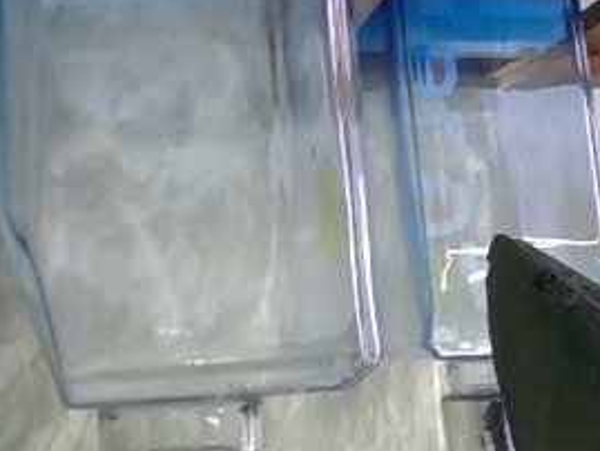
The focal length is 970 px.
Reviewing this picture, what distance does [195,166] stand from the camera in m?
0.16

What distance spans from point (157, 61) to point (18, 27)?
0.90 inches

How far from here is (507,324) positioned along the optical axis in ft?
0.47

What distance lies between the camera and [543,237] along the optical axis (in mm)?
291

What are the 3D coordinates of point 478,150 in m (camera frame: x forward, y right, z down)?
(0.291, 0.053, -0.023)

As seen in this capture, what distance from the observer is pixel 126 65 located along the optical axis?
0.15 metres

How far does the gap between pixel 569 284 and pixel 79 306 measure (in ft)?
0.24

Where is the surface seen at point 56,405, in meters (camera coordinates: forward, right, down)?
(0.241, -0.061, 0.044)

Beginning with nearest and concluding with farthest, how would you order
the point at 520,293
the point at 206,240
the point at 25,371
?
1. the point at 520,293
2. the point at 206,240
3. the point at 25,371

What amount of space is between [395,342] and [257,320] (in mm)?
139

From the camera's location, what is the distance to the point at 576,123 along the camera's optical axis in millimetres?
299

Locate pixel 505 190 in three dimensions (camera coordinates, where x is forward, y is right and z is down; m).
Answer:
(0.290, 0.061, -0.011)

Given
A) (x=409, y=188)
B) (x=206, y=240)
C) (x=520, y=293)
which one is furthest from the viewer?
(x=409, y=188)

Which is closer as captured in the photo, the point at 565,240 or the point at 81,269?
the point at 81,269

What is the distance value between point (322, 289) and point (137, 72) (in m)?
0.05

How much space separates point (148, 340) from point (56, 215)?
24 mm

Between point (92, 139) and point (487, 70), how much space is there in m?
0.17

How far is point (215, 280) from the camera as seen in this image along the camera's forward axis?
155 mm

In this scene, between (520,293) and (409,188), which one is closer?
(520,293)

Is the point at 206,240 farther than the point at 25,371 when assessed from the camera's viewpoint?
No

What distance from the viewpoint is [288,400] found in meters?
0.33

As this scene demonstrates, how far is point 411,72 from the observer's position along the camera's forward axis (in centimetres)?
29.1

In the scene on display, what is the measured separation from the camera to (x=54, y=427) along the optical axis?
0.788 feet
